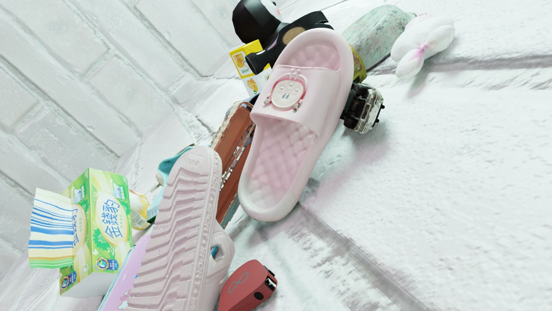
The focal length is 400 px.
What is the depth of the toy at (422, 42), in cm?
45.8
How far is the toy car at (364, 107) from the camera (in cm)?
43.7
